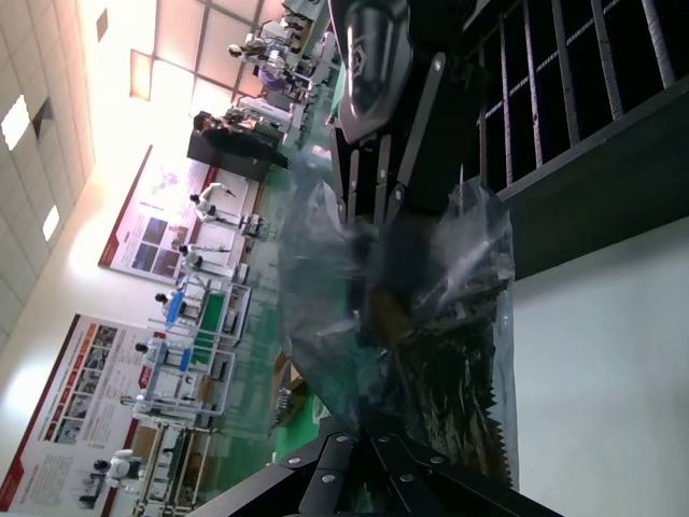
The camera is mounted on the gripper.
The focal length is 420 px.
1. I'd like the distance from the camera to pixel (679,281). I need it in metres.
Depth: 0.378 m.
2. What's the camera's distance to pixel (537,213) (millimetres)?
The camera is 418 mm from pixel (537,213).
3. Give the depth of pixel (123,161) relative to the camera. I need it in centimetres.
The depth is 821.0 cm.
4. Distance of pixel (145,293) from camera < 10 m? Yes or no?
Yes.
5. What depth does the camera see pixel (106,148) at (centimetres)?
Somewhere near 815.8 cm.
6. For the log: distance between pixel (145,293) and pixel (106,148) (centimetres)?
It comes to 302.6 cm.
